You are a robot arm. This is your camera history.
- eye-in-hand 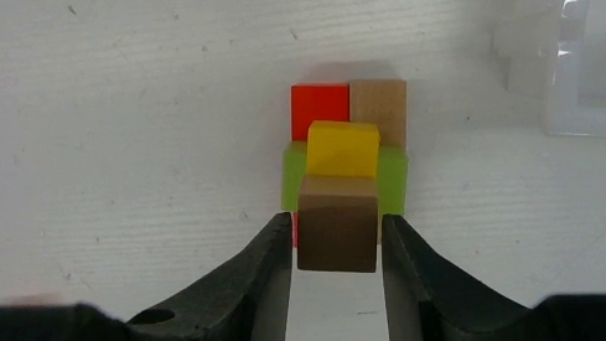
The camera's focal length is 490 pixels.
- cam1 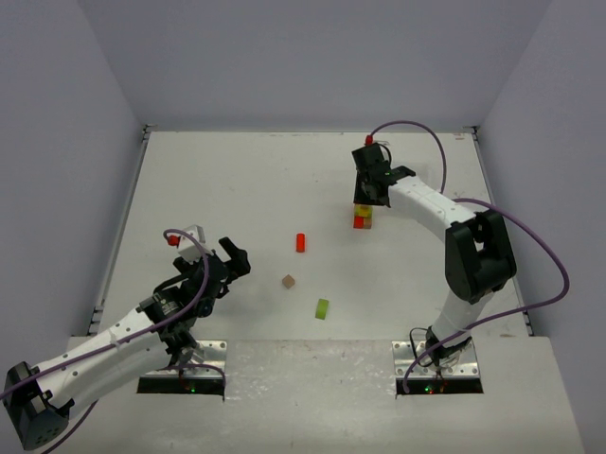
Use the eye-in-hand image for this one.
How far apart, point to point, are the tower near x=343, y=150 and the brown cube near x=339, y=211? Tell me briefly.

Around 3.0 cm, point to point.

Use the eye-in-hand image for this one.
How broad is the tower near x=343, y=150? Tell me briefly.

The tower near x=343, y=150: about 4.9 cm.

